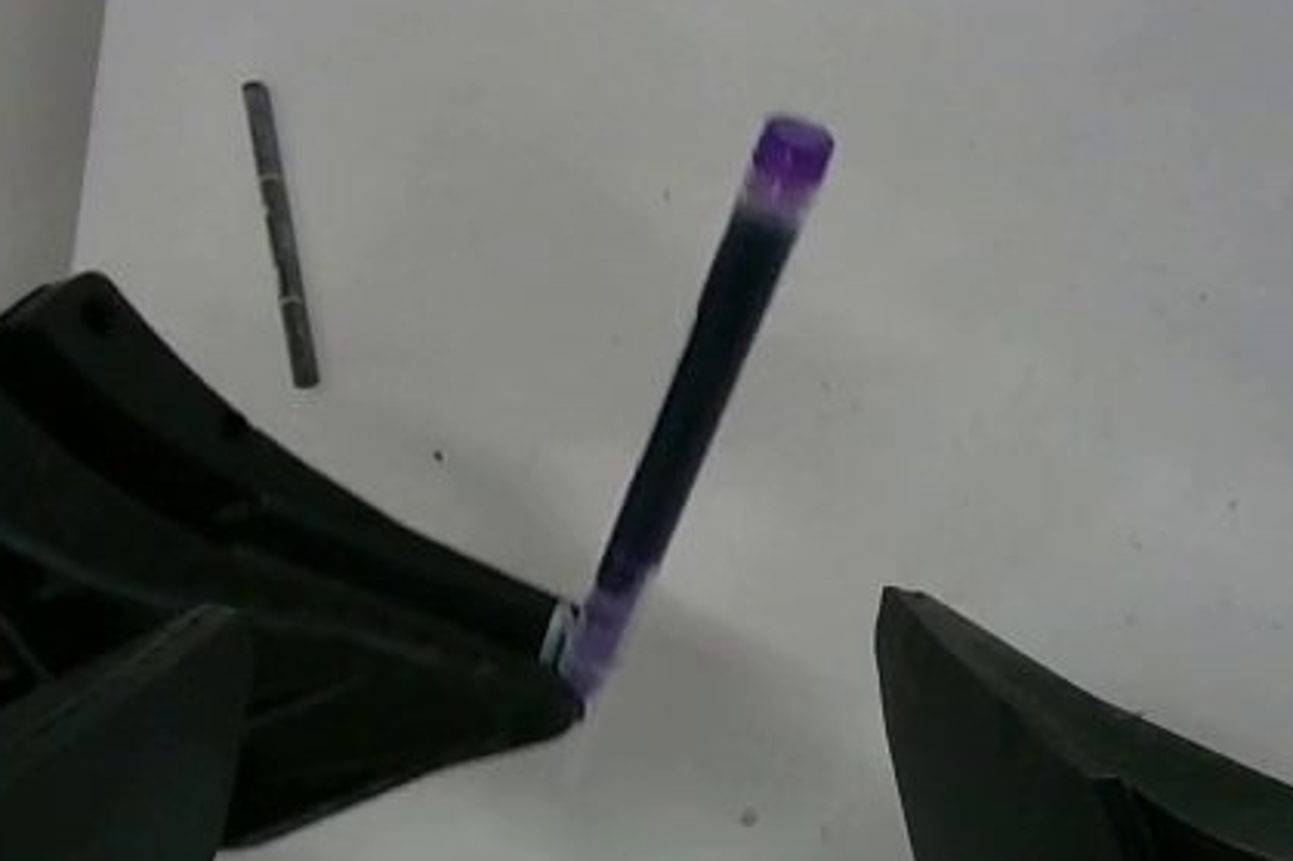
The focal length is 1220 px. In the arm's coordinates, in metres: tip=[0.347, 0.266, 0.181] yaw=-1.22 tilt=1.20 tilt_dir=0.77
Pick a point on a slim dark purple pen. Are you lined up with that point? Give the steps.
Slim dark purple pen: pixel (794, 192)
Spot straight below the gripper: (1113, 625)
Error right in the picture ≈ 0.023 m (as if seen from straight overhead; perspective puts the point's pixel left of the landing spot)
Error up in the picture ≈ 0.053 m
Picture right, in the arm's axes = (cos(yaw), sin(yaw)) = (cos(-1.22), sin(-1.22)) = (0.344, -0.939)
Picture up, in the arm's axes = (-sin(yaw), cos(yaw)) = (0.939, 0.344)
Move = error right · picture right + error up · picture up = 0.023 · (0.344, -0.939) + 0.053 · (0.939, 0.344) = (0.058, -0.003) m
Goal = tip + move = (0.347, 0.266) + (0.058, -0.003) = (0.405, 0.263) m
Length of the move = √(0.058² + (-0.003)²) = 0.058 m
Lined up (within 0.02 m)? 0.058 ≥ 0.02, so no
